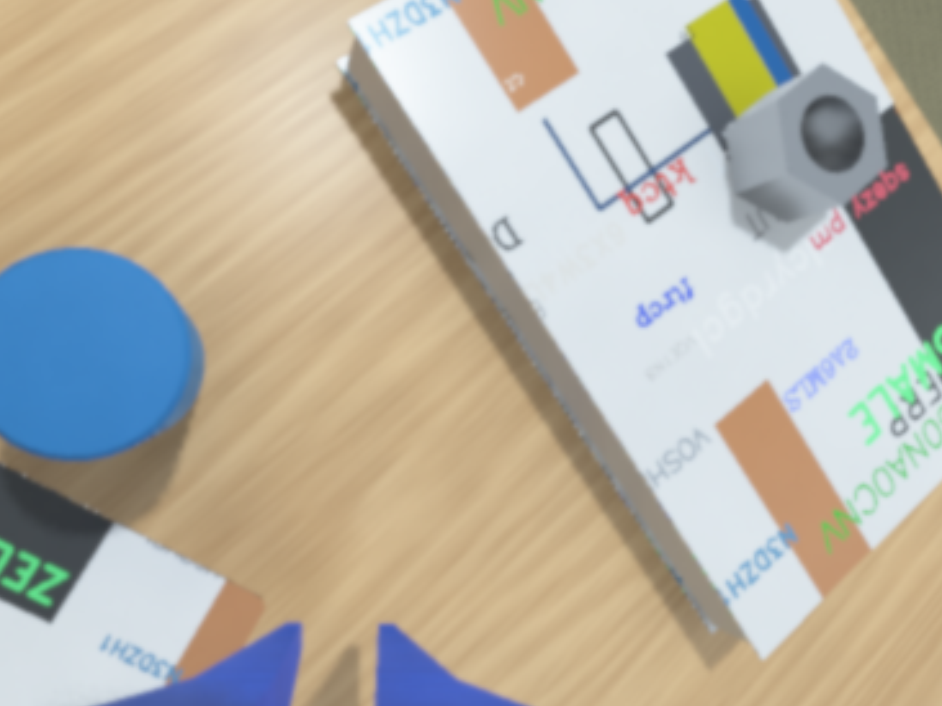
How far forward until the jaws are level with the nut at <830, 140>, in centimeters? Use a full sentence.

The axial distance from the jaws to the nut at <830, 140> is 3.4 cm.

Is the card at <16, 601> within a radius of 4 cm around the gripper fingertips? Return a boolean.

false

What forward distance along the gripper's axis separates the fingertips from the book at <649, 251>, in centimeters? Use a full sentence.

The forward distance from the fingertips along the gripper's pointing direction to the book at <649, 251> is 2.8 cm.

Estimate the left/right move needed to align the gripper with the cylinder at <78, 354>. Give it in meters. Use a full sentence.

The TCP must translate sideways to align with the cylinder at <78, 354>, by 0.045 m to the left.

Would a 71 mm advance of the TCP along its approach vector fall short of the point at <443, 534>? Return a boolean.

false

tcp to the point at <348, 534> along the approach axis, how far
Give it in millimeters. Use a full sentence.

Looking down the gripper's axis, the fingertips are behind the point at <348, 534> by 23 mm.

